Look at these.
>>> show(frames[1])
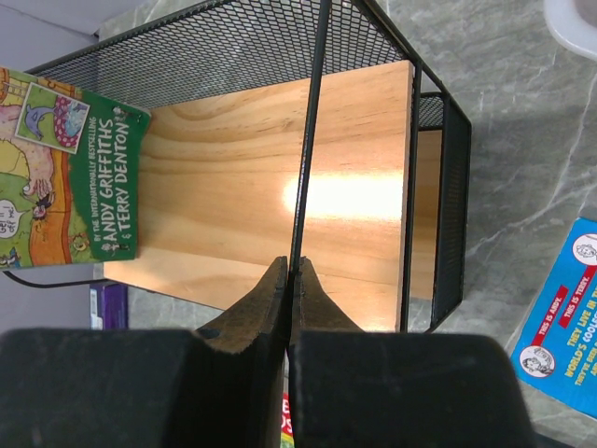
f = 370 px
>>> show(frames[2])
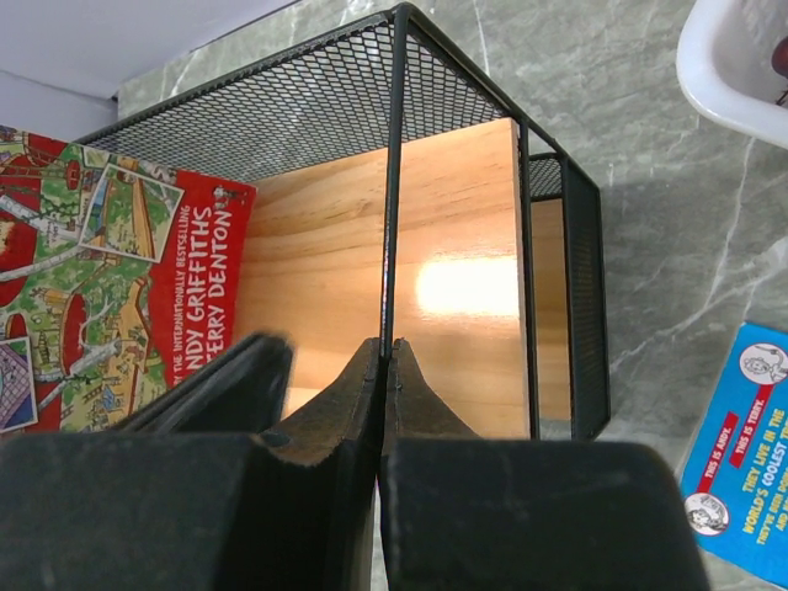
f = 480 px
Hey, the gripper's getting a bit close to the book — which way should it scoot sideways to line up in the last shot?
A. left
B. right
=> B
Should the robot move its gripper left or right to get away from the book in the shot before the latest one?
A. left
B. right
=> B
